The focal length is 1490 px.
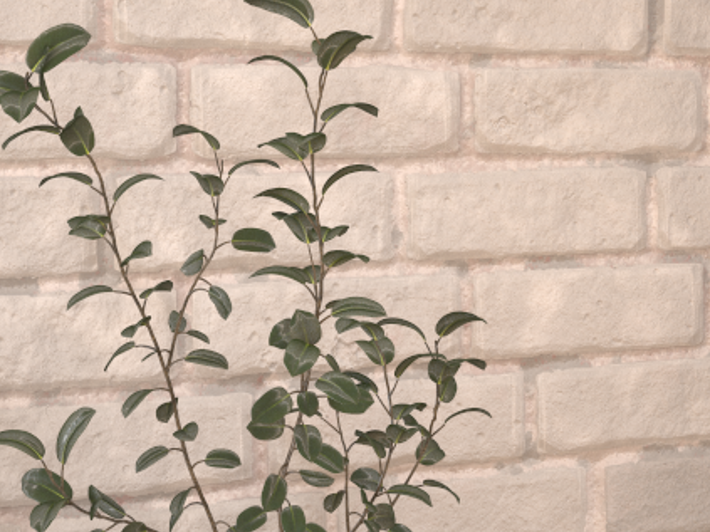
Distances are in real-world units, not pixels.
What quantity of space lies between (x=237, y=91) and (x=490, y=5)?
19 centimetres

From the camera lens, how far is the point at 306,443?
76cm

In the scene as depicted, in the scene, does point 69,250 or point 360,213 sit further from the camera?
point 360,213

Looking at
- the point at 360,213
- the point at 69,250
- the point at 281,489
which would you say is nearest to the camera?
the point at 281,489

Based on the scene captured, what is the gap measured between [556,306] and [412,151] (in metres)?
0.16

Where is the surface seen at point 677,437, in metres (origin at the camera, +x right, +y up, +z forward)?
(0.24, -0.13, 1.11)

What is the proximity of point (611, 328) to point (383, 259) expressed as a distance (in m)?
0.19

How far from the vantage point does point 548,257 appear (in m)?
1.06

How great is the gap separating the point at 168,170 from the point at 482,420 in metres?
0.28

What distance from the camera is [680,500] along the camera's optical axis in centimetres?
111

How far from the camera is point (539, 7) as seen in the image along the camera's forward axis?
1.04 meters

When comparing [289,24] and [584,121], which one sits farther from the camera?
[584,121]

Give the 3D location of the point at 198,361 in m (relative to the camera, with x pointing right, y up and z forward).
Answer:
(-0.08, -0.05, 0.80)

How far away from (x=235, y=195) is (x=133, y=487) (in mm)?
197

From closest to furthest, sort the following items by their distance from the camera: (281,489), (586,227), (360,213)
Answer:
(281,489) → (360,213) → (586,227)

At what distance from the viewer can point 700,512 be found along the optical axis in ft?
3.67

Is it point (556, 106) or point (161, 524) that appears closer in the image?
point (161, 524)

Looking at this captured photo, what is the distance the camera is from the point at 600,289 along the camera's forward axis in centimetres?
107

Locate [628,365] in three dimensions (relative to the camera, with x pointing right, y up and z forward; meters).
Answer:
(0.20, -0.07, 1.09)

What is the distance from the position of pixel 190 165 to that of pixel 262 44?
0.09 meters

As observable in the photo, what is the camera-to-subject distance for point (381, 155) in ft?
3.29

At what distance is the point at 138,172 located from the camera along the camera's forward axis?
0.94 metres

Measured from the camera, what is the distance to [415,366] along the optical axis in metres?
1.03
